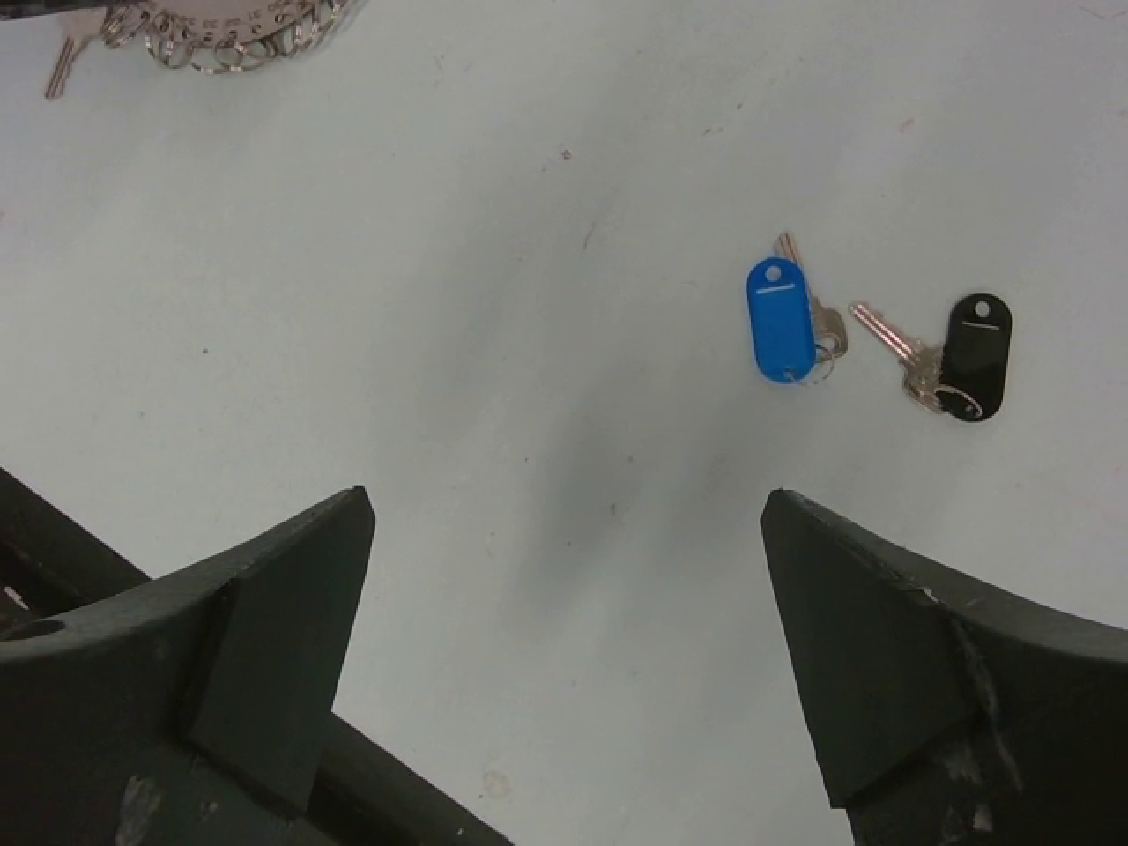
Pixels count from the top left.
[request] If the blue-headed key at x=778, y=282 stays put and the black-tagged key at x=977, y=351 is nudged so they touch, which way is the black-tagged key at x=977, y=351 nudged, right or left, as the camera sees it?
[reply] left
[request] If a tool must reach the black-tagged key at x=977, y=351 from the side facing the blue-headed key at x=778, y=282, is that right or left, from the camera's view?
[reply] left
